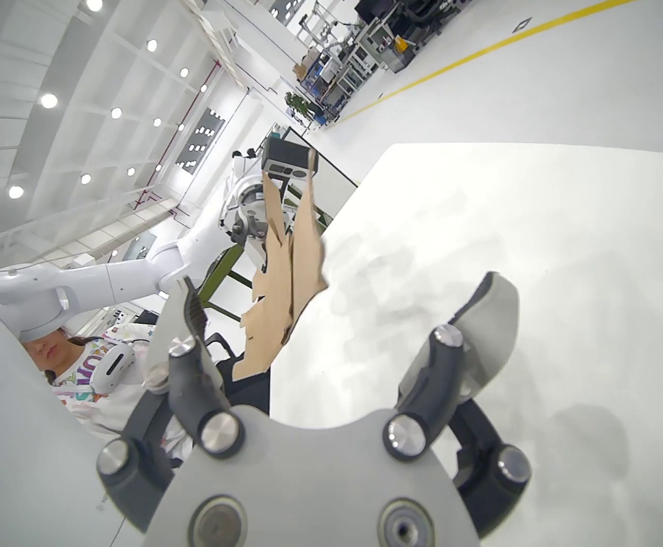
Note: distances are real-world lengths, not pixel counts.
<question>Measure the spot at pixel (x=536, y=88) to the spot at pixel (x=81, y=341), straight line. Round it.</question>
<answer>roughly 85 in</answer>
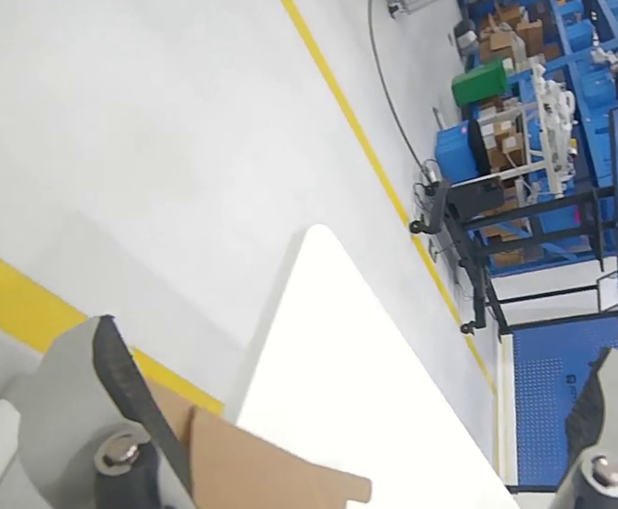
<question>Measure the spot at pixel (x=481, y=339) to the spot at pixel (x=28, y=433), straight line. Round it.</question>
<answer>roughly 145 in</answer>
